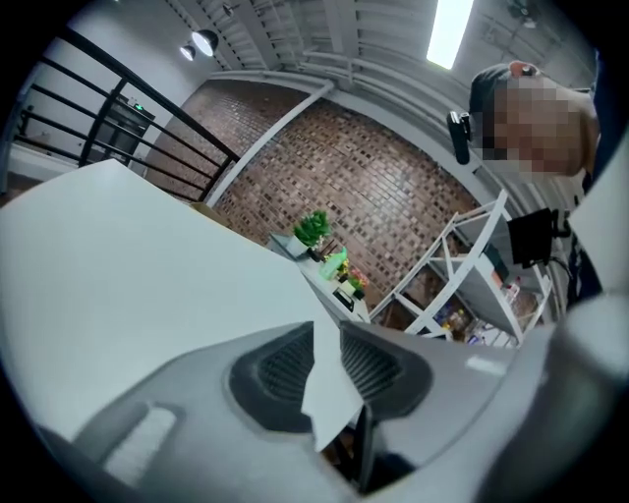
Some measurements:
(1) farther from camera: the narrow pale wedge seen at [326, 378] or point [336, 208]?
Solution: point [336, 208]
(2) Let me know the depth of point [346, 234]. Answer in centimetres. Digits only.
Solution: 130.4
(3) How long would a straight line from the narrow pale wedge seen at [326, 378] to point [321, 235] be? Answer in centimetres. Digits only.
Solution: 61.0
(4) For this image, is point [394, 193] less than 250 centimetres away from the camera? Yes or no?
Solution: Yes
